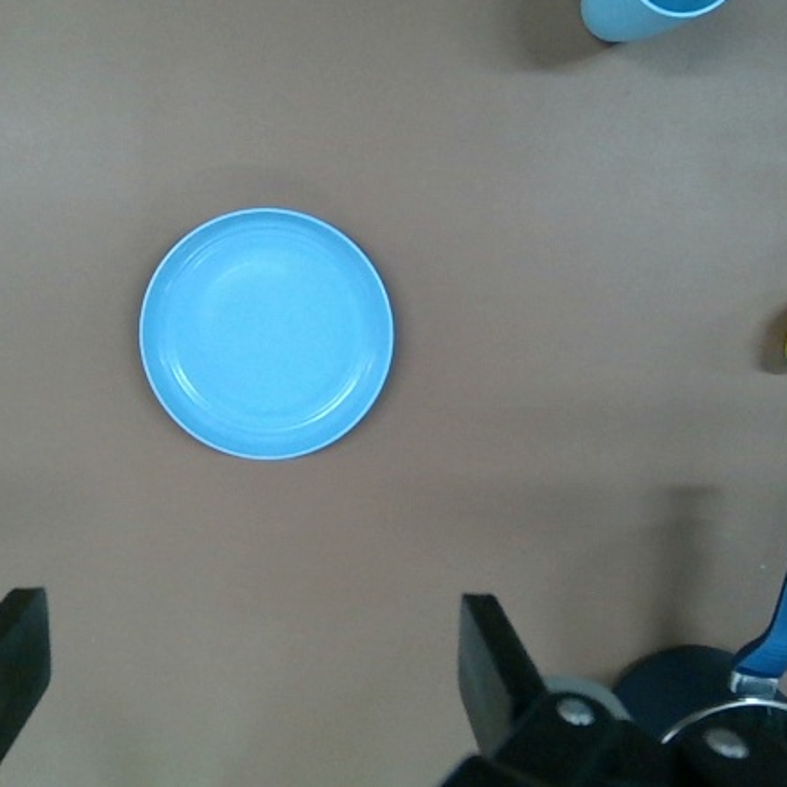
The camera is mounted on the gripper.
Q1. Judging by the image, how wide do you think the blue plate at <268, 324> is? Use inches. Roughly is fine.
A1. Approx. 8 in

